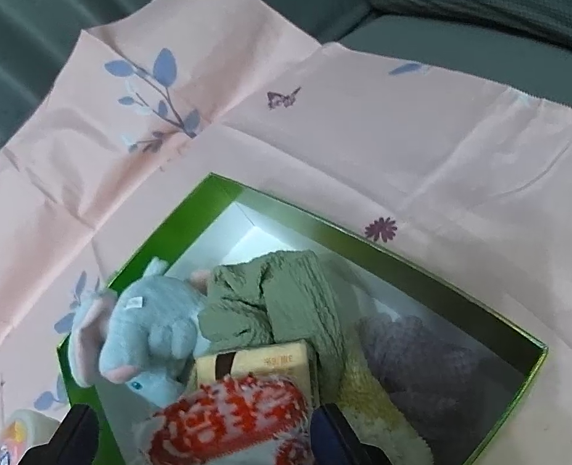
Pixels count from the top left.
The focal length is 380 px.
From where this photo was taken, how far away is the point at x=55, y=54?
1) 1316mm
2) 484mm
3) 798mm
3
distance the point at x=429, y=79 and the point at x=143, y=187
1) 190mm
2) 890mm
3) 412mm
3
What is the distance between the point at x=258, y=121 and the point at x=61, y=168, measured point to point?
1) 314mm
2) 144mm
1
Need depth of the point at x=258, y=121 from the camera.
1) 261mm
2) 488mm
2
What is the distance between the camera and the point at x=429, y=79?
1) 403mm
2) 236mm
1
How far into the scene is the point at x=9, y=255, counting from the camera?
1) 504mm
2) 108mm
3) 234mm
1
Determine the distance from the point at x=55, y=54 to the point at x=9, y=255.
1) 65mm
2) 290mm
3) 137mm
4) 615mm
4
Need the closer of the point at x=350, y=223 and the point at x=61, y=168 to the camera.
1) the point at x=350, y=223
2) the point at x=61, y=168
1
